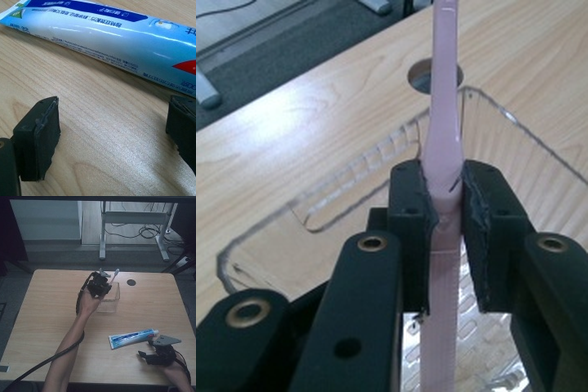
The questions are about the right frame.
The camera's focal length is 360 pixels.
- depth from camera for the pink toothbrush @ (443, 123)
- 96 millimeters
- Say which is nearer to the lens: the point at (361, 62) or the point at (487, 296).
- the point at (487, 296)
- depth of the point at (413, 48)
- 333 millimeters
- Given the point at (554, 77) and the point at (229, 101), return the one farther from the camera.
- the point at (229, 101)
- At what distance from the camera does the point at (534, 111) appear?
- 277 millimeters
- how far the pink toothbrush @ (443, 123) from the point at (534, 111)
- 213 millimeters
